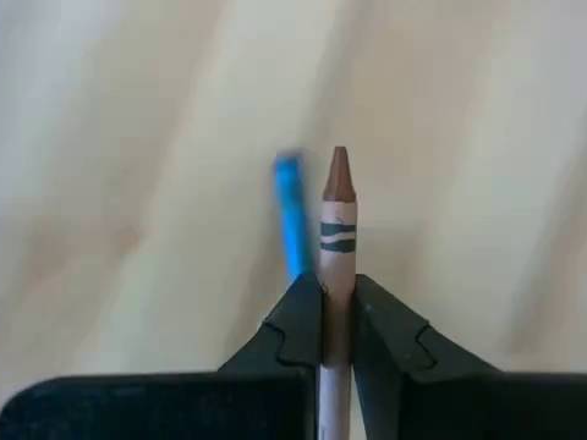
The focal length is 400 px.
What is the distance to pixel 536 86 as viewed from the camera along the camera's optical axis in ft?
0.420

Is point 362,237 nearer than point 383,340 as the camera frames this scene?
No

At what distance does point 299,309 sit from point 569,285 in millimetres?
110

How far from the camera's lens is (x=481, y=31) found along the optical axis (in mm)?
124

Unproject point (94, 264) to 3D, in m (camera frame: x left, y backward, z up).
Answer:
(0.057, -0.114, -0.013)

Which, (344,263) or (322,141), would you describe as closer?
(344,263)

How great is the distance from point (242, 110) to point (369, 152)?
0.040 metres

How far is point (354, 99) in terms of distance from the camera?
120 millimetres

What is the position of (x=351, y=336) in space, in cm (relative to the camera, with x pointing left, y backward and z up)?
(-1.3, -9.0, -2.7)

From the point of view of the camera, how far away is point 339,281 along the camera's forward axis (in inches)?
3.67

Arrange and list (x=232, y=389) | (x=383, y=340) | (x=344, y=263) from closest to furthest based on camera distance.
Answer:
(x=232, y=389)
(x=383, y=340)
(x=344, y=263)

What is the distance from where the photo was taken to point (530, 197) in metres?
0.131

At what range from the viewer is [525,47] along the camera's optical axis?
126 millimetres

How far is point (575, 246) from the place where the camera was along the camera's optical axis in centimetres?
13.5

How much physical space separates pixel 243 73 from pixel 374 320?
79 millimetres

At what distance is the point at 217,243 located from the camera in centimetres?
11.8

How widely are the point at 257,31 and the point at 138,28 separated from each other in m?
0.033
